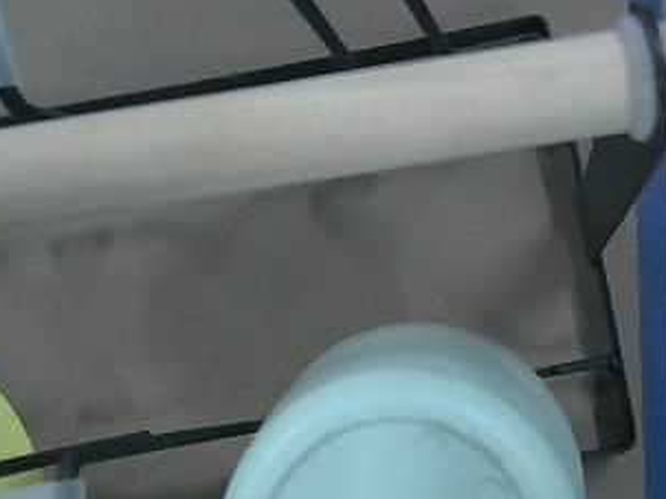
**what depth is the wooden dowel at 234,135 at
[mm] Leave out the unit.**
143

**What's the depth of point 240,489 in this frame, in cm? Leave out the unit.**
15.8

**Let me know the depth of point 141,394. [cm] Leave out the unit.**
32.5

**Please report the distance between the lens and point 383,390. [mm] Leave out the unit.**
156

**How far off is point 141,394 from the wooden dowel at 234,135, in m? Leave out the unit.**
0.197

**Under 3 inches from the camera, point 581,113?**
No

